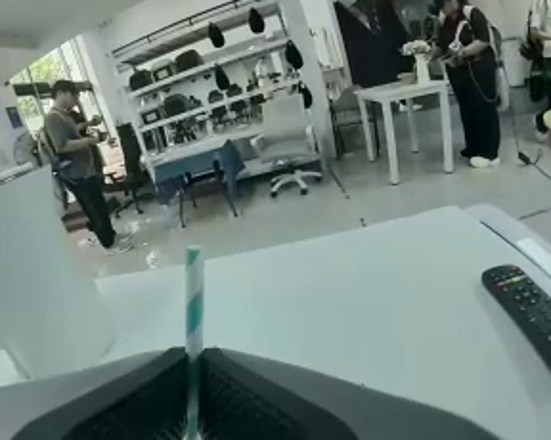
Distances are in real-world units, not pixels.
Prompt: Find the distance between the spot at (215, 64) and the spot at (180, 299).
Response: 2.847 metres

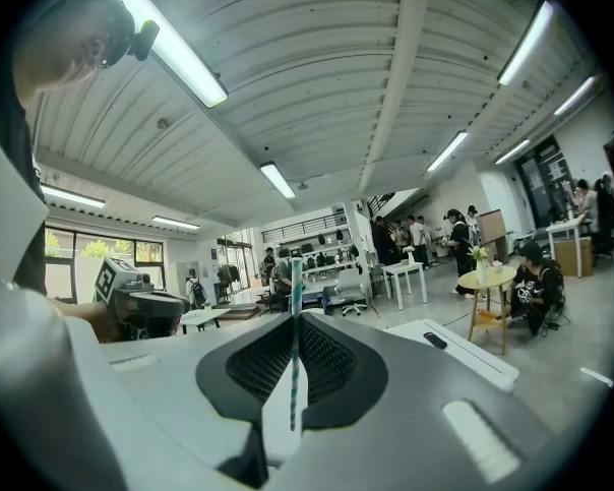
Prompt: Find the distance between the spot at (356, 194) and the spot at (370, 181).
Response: 0.534 metres

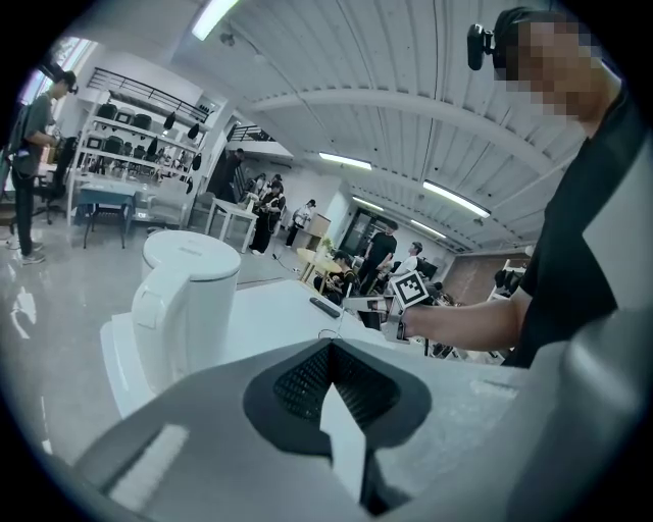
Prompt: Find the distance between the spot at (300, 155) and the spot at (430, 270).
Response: 5.457 metres

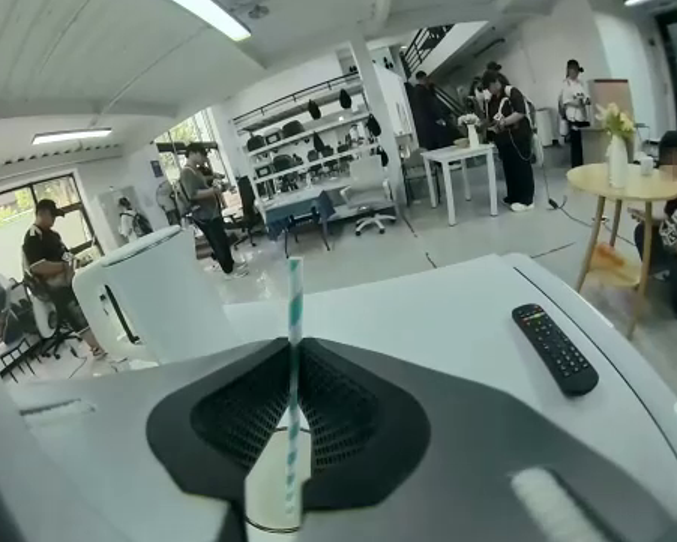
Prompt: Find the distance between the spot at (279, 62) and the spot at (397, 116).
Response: 2.909 metres

